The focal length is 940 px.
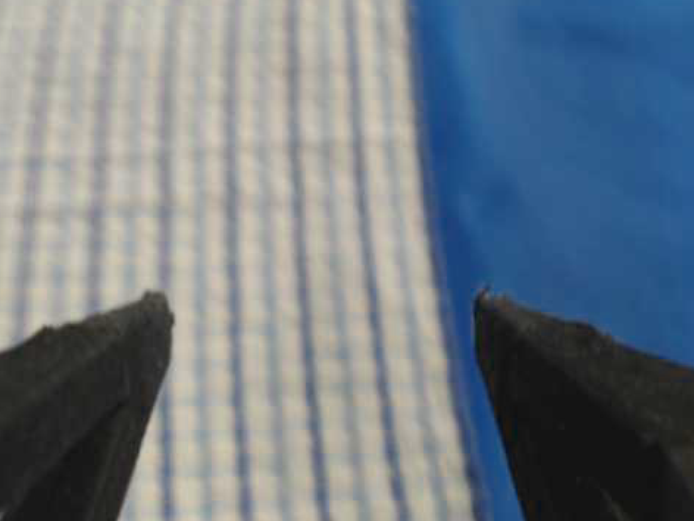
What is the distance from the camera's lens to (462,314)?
1.156 ft

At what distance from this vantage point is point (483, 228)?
37.1 cm

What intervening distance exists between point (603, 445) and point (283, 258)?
25.8 cm

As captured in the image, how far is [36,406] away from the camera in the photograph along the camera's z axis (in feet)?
0.35

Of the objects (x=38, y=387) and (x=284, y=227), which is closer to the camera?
(x=38, y=387)

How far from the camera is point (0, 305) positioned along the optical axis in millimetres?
337

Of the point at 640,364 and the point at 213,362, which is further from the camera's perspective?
the point at 213,362

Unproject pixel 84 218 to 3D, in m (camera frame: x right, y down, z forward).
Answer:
(-0.101, -0.016, 0.357)

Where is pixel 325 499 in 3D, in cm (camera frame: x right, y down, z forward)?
(-0.7, 8.1, 31.5)

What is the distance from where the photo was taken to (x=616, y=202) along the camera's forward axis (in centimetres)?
38.3

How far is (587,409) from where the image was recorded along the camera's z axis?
0.362 ft

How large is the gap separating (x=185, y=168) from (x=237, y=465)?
0.12 meters

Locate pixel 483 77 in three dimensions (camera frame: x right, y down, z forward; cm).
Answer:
(5.9, -7.9, 40.8)

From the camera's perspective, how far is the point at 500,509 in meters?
0.32

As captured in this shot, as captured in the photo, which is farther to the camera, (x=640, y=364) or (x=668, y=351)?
(x=668, y=351)

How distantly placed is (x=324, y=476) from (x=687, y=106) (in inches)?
8.98

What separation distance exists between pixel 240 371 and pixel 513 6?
0.21 meters

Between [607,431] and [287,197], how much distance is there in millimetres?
274

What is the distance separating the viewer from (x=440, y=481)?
0.32 m

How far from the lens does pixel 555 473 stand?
0.443ft

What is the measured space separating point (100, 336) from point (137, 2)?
31.0 cm
